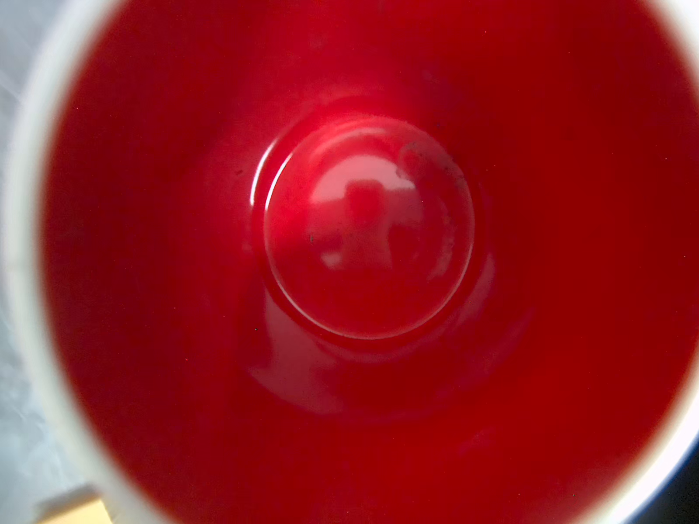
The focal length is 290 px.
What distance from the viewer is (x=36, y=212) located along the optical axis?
0.051 metres

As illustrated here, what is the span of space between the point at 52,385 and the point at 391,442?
0.227ft

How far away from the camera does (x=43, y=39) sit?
0.646ft

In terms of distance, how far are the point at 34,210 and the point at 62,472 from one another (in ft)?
0.885

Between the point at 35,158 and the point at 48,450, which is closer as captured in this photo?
the point at 35,158

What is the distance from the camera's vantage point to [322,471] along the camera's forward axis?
2.69 inches

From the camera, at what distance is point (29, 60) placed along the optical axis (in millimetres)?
199

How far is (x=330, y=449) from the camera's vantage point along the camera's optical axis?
7.4 centimetres

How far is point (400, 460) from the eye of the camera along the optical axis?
0.234ft

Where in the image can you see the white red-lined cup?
(375, 227)

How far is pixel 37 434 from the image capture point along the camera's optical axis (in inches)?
8.68

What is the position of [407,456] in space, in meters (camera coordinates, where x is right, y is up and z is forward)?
(0.014, -0.044, 0.071)

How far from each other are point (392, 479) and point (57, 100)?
0.090 meters

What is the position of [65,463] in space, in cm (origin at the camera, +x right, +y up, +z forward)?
(-19.8, -13.2, 22.1)

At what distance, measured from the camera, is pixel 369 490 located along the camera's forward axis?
0.064 m
